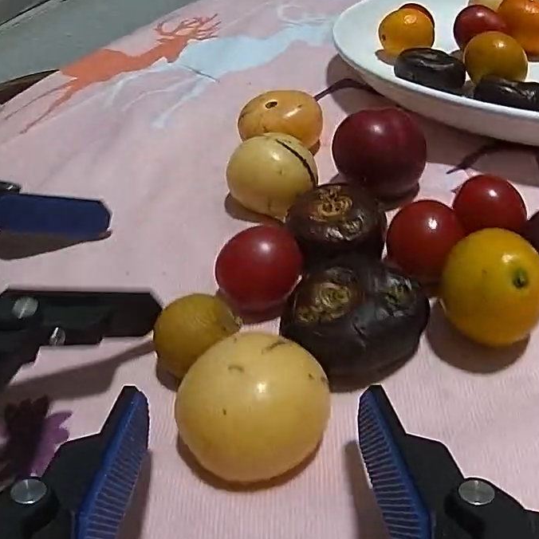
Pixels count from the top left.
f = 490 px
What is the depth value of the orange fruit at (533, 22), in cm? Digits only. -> 25.9
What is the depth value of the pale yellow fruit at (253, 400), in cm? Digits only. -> 11.7
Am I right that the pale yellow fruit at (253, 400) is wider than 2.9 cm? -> Yes.
